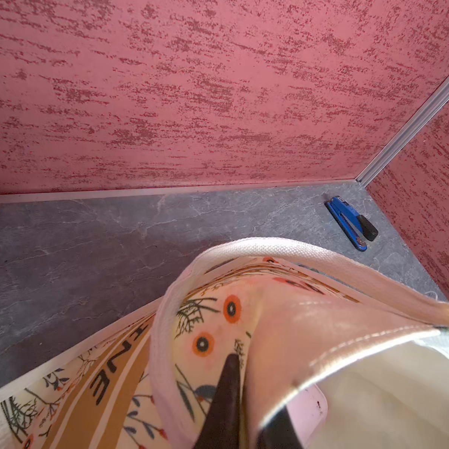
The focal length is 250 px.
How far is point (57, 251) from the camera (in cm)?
37.8
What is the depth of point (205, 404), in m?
0.097
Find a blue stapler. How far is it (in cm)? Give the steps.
Position in the image: (343, 211)
Endpoints: (330, 200), (367, 240)
Span in pixels = √((367 - 330)² + (240 - 200)²) = 54 px
Physical span ≈ 13.8 cm
Depth = focal length × physical span / span in pixels = 250 × 13.8 / 54 = 63.9 cm
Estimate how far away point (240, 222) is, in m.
0.553
